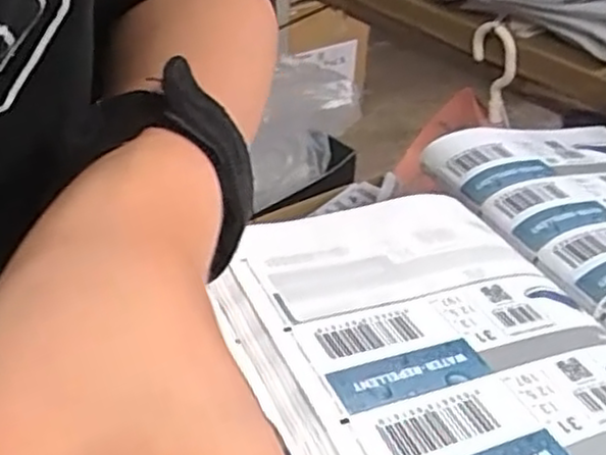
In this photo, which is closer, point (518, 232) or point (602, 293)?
point (602, 293)

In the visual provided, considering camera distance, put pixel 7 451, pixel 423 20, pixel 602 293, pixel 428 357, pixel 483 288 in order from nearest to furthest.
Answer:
pixel 7 451
pixel 428 357
pixel 483 288
pixel 602 293
pixel 423 20

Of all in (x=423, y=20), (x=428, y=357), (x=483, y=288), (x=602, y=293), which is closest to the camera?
(x=428, y=357)

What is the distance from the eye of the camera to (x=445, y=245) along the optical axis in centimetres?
30.9

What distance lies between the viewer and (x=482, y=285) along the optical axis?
287mm

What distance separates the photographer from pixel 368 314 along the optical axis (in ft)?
0.878

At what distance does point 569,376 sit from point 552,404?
0.055 ft

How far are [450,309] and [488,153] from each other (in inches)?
5.93

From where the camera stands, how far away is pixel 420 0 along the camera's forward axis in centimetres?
62.0

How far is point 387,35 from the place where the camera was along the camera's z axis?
659 mm

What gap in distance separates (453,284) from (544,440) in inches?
3.02

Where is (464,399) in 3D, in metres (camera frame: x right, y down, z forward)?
(0.051, 0.054, 0.236)

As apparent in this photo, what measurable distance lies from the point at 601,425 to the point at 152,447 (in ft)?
0.530

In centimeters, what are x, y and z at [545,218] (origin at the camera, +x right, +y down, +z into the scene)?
(11.5, -0.4, 35.1)

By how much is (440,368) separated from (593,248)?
0.414ft

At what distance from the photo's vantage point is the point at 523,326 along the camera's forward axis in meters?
0.269

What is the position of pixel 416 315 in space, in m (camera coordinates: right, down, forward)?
(0.041, 0.032, 0.269)

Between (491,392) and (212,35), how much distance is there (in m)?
0.165

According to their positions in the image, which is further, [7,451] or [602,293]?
[602,293]

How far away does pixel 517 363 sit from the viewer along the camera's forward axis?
0.252 meters

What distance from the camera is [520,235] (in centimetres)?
34.9

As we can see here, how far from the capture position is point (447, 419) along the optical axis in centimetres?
22.9

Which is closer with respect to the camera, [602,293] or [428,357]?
[428,357]
